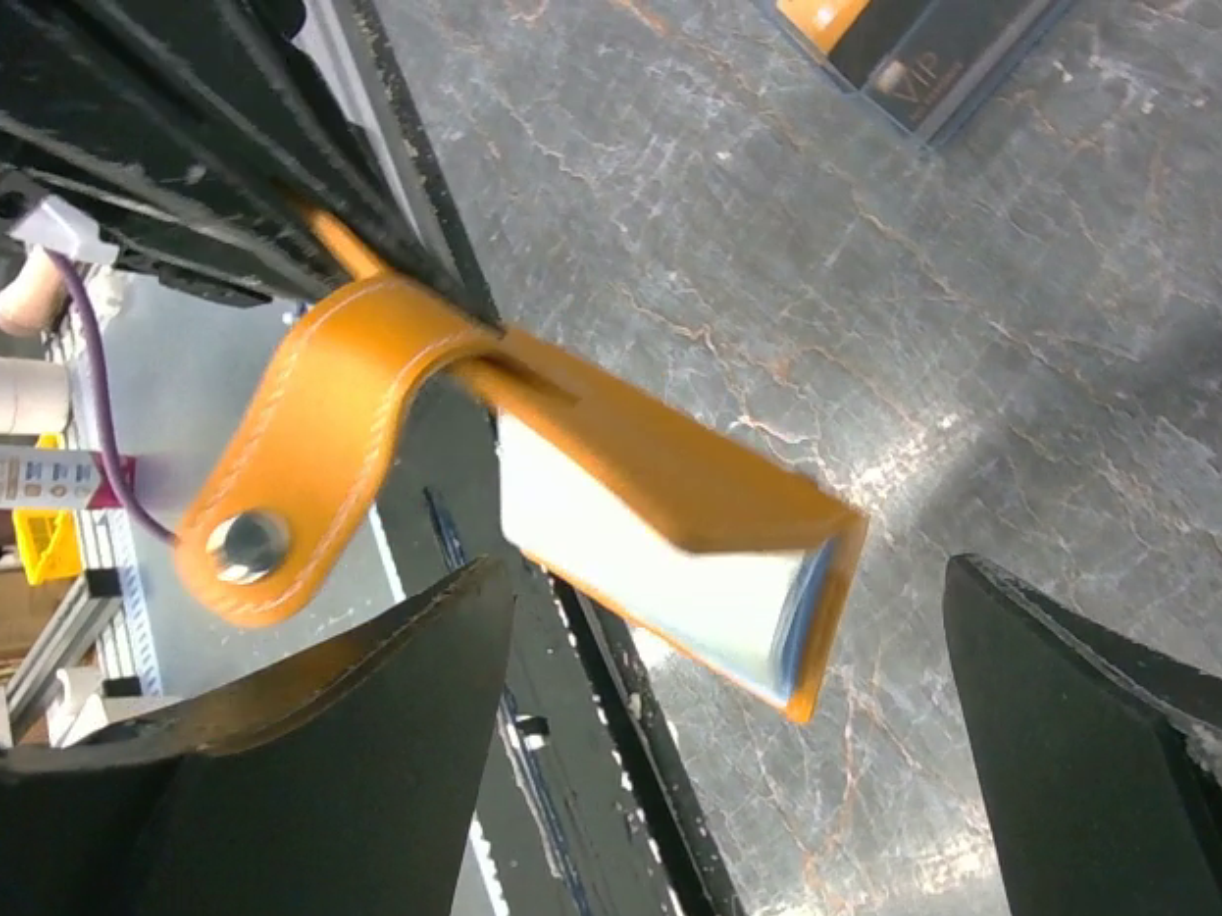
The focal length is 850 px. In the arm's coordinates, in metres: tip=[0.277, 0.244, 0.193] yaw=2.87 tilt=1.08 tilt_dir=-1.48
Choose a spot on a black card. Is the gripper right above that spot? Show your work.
Black card: at (909, 50)
Going straight down, the gripper lands at: (801, 567)
Error right in the image: about -0.029 m (as if seen from straight overhead; perspective puts the point's pixel right of the landing spot)
Error up in the image: about 0.186 m
Image right, in the arm's axes = (cos(yaw), sin(yaw)) = (cos(2.87), sin(2.87)) = (-0.963, 0.268)
Image up, in the arm's axes = (-sin(yaw), cos(yaw)) = (-0.268, -0.963)
Move = error right * image right + error up * image up = -0.029 * (-0.963, 0.268) + 0.186 * (-0.268, -0.963) = (-0.022, -0.187) m
New position = tip + move = (0.277, 0.244) + (-0.022, -0.187) = (0.255, 0.057) m
Distance to move = sqrt((-0.022)^2 + (-0.187)^2) = 0.188 m
Lined up (within 0.02 m)? 0.188 >= 0.02, so no
